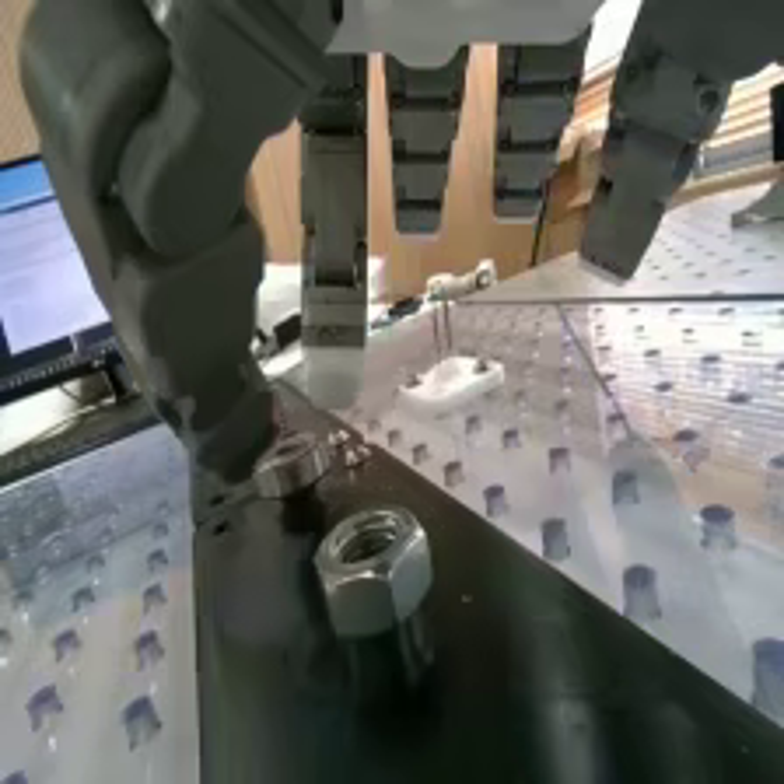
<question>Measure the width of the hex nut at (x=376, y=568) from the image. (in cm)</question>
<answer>1.8 centimeters</answer>
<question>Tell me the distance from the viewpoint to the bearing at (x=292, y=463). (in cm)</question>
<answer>13.5 centimeters</answer>
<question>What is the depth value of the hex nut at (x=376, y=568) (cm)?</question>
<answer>7.6 centimeters</answer>
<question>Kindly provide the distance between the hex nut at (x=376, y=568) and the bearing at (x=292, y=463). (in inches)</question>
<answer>2.5 inches</answer>
